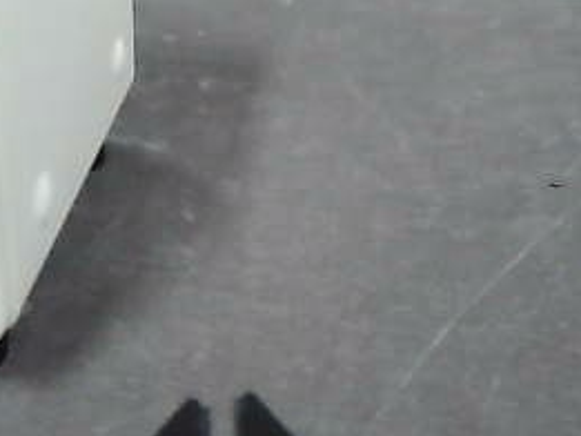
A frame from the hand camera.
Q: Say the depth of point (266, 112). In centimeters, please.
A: Roughly 51.0 cm.
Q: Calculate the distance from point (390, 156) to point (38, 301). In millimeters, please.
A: Estimated: 189 mm.
